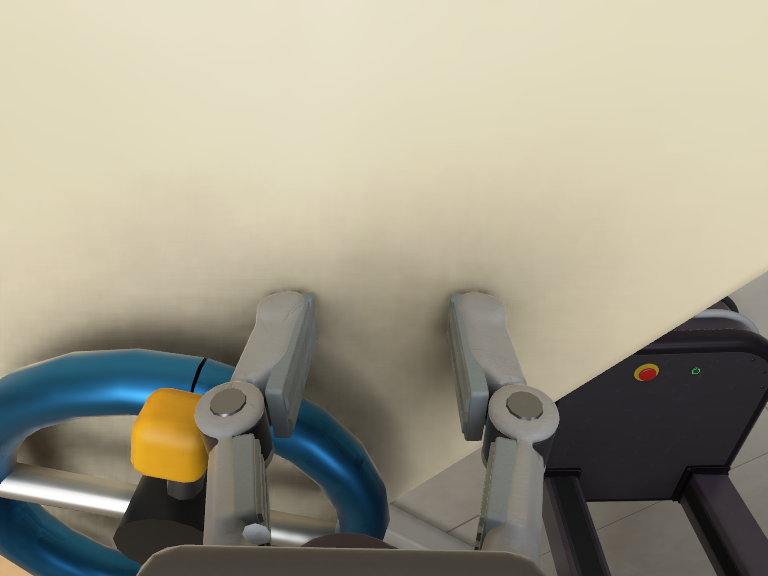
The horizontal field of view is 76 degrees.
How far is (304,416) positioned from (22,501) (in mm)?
100

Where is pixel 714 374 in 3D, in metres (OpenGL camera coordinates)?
(0.676, -0.177, -0.999)

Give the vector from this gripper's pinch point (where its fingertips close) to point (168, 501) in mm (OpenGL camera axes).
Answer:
(-59, -46, -17)

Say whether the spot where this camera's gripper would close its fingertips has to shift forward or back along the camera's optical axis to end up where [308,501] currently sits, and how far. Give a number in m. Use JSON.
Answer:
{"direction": "forward", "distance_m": 0.060}

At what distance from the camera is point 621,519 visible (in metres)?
1.805

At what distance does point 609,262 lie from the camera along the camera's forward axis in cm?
11.8

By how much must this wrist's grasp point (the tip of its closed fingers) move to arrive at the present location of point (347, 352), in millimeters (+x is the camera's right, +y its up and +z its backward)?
(-9, -5, -17)

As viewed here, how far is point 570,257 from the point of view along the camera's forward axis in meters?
0.117

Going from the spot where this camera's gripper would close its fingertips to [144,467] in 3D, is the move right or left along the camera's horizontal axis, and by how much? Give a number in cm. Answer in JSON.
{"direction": "left", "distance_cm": 4.8}

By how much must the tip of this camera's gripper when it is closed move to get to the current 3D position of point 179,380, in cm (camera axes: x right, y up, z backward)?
(-4.6, -0.8, 0.8)

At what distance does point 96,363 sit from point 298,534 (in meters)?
0.081

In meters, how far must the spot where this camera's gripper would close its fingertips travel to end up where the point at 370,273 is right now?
0.017

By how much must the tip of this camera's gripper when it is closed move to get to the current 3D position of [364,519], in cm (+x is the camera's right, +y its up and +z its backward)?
(-0.5, -5.2, -1.7)

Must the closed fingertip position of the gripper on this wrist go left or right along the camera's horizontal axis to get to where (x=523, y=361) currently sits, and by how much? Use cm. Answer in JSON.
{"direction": "right", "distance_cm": 4.0}

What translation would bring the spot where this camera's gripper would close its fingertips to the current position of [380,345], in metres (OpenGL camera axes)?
(0.000, -0.003, -0.015)

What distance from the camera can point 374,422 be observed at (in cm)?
15.3

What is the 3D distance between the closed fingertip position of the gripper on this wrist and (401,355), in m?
0.019

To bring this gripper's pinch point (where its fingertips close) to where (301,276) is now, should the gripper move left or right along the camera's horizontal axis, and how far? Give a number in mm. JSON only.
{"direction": "left", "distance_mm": 20}

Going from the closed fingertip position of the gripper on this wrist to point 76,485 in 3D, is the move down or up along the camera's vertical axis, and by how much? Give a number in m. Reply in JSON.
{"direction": "down", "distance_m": 0.044}
